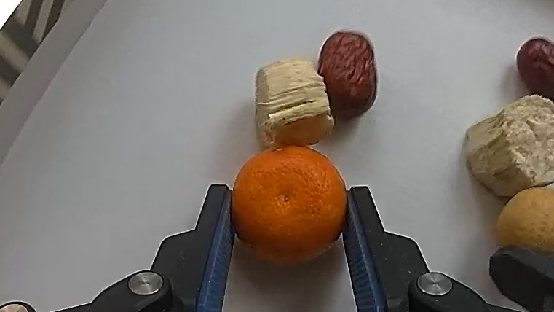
teleop here, will the mandarin at <290, 198> fit between the pads at 7 cm open?
Yep
Estimate depth: the beige cut chunk at <516, 149>.
From the viewpoint of this photo, the beige cut chunk at <516, 149> is 12.0 cm away.
